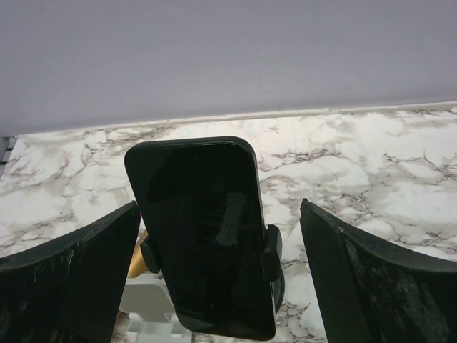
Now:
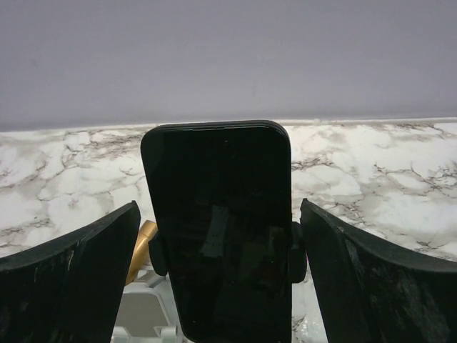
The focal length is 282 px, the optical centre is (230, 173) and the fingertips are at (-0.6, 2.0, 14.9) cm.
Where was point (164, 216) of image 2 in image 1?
[153, 221]
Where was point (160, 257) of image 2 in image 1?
[151, 257]
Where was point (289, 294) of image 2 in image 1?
[268, 291]
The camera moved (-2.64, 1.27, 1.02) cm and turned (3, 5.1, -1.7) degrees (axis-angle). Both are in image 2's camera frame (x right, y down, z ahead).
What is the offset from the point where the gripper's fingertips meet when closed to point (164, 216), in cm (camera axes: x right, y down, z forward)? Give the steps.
Same point in image 1: (153, 221)
Lens distortion: small
Without the rotation = (153, 221) rotated by (-3, -5.1, 1.7) degrees = (123, 235)
Shift in x = 123 - 164 = -41 px
Pixels from centre = 123 - 230 = -107 px
Depth = (focal length * move right - pixels from centre * move ahead) / shift = (282 * (-2.64) - (-107) * 1.02) / (-41) = (-744.48 - (-109.14)) / (-41) = -635.34 / (-41) = 15.5 cm
Right of the camera = (x - centre x) * depth / focal length = (164 - 230) * 15.5 / 282 = -3.6 cm
Down from the camera = (y - centre y) * depth / focal length = (216 - 173) * 15.5 / 282 = 2.4 cm
From the fingertips = (right, down, depth) - fingertips = (-3.6, 2.4, 15.5) - (-0.6, 2.0, 14.9) = (-3.0, 0.4, 0.6) cm
Between the fingers? maybe
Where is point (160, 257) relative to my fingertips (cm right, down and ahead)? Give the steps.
Same point in image 1: (151, 257)
Lens distortion: small
Without the rotation = (151, 257) rotated by (-3, -5.1, 1.7) degrees = (119, 273)
Shift in x = 119 - 160 = -41 px
Pixels from centre = 119 - 230 = -111 px
Depth = (focal length * move right - pixels from centre * move ahead) / shift = (282 * (-2.64) - (-111) * 1.02) / (-41) = (-744.48 - (-113.22)) / (-41) = -631.26 / (-41) = 15.4 cm
Right of the camera = (x - centre x) * depth / focal length = (160 - 230) * 15.4 / 282 = -3.8 cm
Down from the camera = (y - centre y) * depth / focal length = (257 - 173) * 15.4 / 282 = 4.6 cm
From the fingertips = (right, down, depth) - fingertips = (-3.8, 4.6, 15.4) - (-0.6, 2.0, 14.9) = (-3.2, 2.6, 0.5) cm
Between the fingers? no
